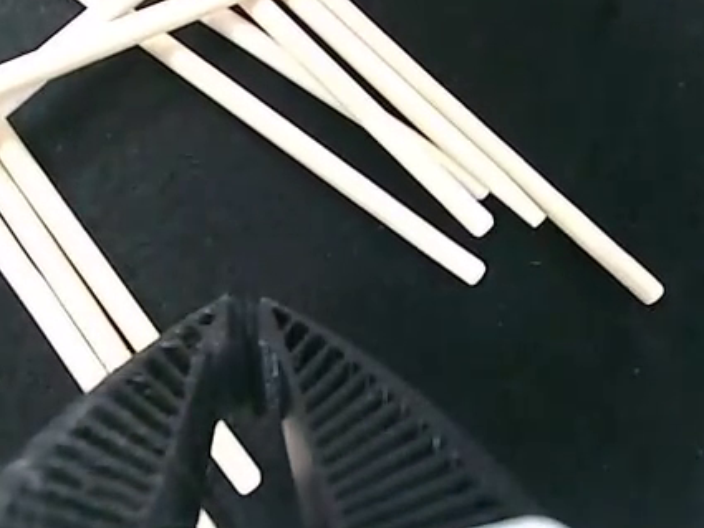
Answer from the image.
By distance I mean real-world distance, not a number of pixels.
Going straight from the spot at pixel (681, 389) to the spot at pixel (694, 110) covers 7 cm.
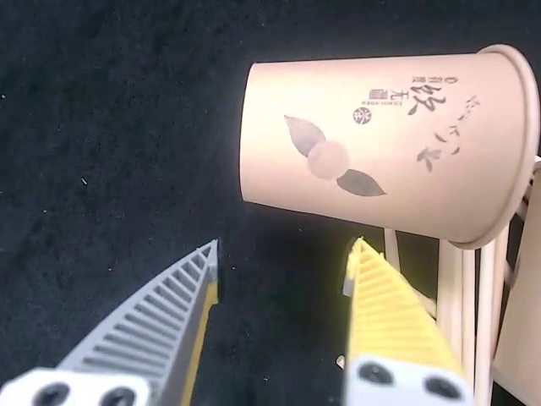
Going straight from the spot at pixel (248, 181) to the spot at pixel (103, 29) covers 11 cm.
